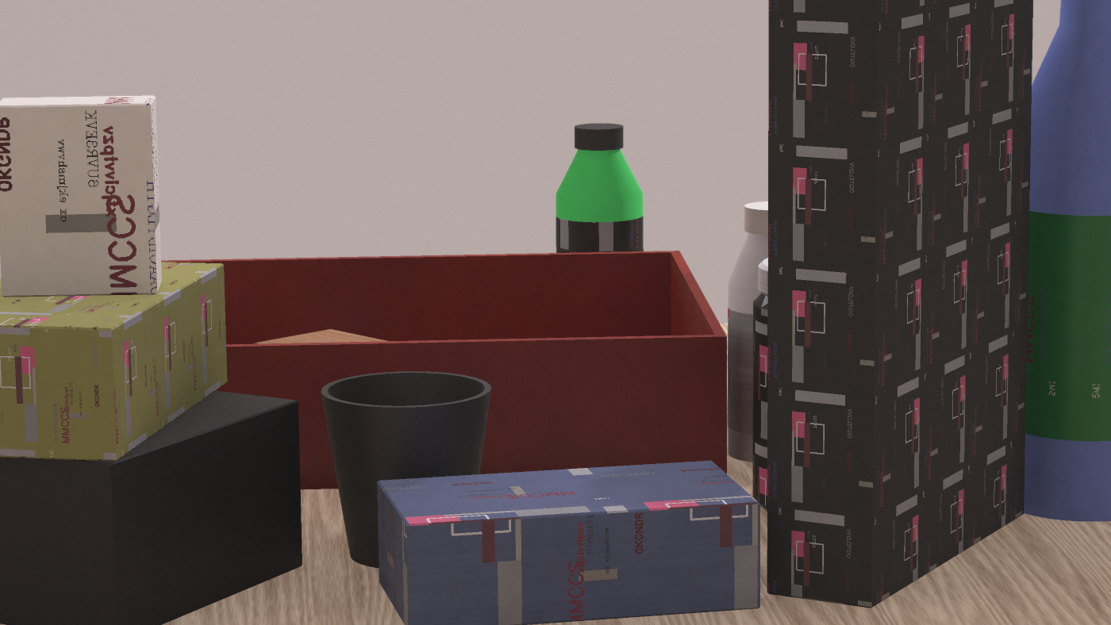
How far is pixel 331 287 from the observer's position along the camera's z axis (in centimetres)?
185.7

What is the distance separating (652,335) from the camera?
1872mm

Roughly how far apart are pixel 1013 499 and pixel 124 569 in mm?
446

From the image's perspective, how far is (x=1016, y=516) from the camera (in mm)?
1544

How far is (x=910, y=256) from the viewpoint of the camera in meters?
1.40

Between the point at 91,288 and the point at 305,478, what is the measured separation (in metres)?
0.25

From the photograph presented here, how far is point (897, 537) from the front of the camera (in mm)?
1413

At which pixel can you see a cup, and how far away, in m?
[399, 439], 1.443 m

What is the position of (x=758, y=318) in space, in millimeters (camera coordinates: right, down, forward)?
(98, 3, 1540)

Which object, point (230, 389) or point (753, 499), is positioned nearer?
point (753, 499)

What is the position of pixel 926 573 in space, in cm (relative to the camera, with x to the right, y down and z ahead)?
(16.9, 11.9, 144.7)

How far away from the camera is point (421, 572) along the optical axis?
1360 mm

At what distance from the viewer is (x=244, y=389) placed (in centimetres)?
160.6

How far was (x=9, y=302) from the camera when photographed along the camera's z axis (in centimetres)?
139.1

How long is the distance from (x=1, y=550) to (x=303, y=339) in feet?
1.20

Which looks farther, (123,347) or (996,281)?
(996,281)

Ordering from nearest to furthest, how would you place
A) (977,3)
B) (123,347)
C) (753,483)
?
(123,347), (977,3), (753,483)

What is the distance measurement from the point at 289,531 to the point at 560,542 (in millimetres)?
153
